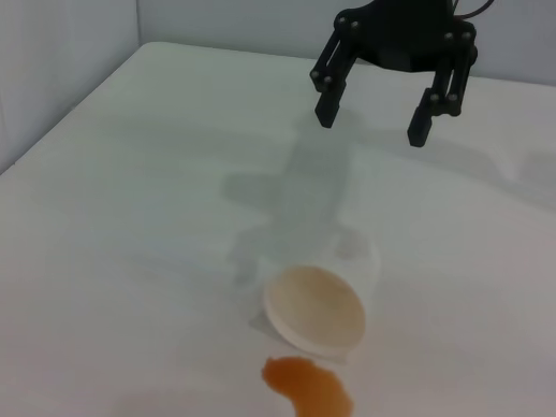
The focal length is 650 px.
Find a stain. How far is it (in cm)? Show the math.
Position in the image: (309, 390)
Edges: (269, 387), (344, 387)
Apparent size = 344 - 269 = 75 px
Actual size ≈ 5.0 cm
Depth = focal length × actual size / apparent size = 650 × 5.0 / 75 = 43.3 cm
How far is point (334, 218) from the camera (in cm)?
60.9
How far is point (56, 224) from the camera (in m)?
0.59
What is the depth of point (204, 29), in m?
0.97
